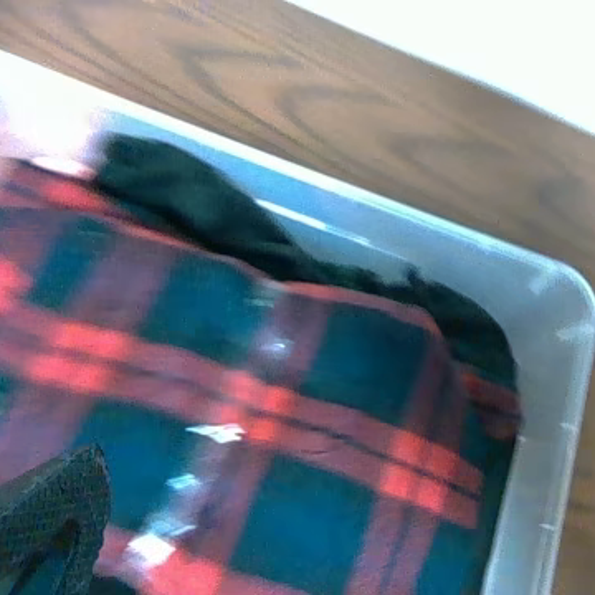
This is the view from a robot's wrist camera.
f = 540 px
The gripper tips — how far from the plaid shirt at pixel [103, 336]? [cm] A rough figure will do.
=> 18 cm.
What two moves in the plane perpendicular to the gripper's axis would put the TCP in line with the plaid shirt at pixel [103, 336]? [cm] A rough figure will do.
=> 12 cm left, 4 cm down.
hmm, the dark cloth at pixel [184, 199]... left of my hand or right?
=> Left.
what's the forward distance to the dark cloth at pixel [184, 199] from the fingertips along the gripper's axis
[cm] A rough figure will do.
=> 22 cm.
